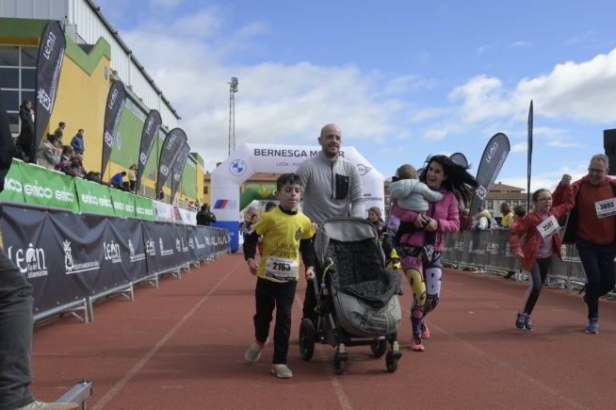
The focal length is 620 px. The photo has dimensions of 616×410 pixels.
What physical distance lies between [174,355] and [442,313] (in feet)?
15.1

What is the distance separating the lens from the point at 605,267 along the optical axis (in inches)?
286

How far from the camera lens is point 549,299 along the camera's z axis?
1135 cm

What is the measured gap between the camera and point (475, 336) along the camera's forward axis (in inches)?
285

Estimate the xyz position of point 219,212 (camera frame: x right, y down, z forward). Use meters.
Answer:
(-4.47, 0.42, 32.11)

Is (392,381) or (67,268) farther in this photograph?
(67,268)

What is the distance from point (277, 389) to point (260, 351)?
93 centimetres

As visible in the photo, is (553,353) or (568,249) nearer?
(553,353)

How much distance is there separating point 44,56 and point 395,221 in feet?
31.1

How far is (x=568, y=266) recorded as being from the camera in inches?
515

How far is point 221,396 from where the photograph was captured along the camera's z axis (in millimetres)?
4612

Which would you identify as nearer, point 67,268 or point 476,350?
point 476,350

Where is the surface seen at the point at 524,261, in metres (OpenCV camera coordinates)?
(2.80, 0.73, 7.81)

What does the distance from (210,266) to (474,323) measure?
14355 millimetres

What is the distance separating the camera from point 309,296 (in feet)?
19.4

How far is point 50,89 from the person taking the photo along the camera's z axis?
12.8 metres

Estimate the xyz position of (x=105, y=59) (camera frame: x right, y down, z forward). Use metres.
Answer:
(-11.34, -8.14, 36.42)

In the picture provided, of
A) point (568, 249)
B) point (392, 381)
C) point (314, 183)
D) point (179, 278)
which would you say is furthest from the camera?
point (179, 278)

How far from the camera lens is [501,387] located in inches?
188

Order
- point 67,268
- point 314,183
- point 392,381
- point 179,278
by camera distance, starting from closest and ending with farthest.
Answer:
point 392,381
point 314,183
point 67,268
point 179,278

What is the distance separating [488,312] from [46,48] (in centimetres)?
991

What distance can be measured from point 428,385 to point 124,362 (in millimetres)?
2876

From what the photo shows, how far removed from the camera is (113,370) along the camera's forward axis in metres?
5.51
